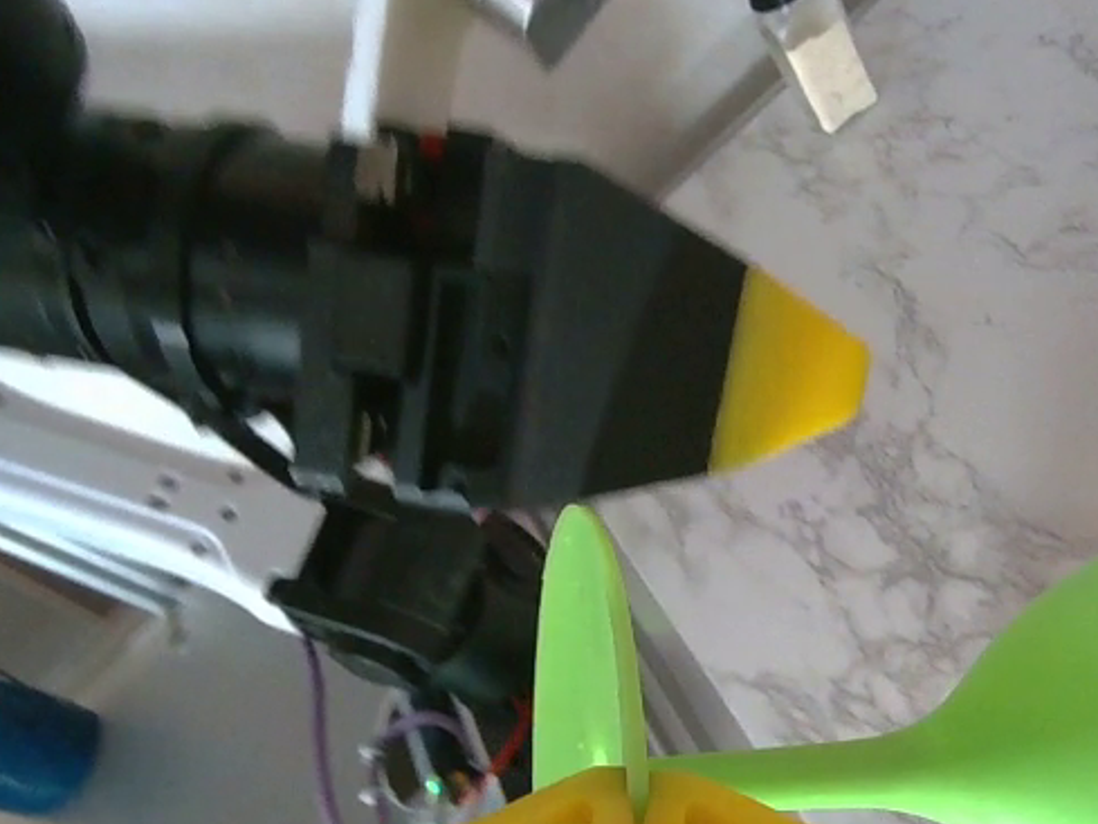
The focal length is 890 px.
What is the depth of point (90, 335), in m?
0.175
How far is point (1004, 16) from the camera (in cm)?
53.7
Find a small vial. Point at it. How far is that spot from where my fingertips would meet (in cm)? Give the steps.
Where the fingertips would meet: pixel (636, 820), depth ~ 9.3 cm
Small vial: pixel (798, 10), depth ~ 49.9 cm
Ahead = object depth - fingertip depth = 49.9 - 9.3 = 40.6 cm
Right of the fingertips ~ 9.5 cm
Down from the fingertips ~ -30.3 cm
Total distance = sqrt(ahead**2 + right**2 + down**2) = sqrt(40.6**2 + 9.5**2 + (-30.3)**2) = 51.5 cm
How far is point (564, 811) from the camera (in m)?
0.081
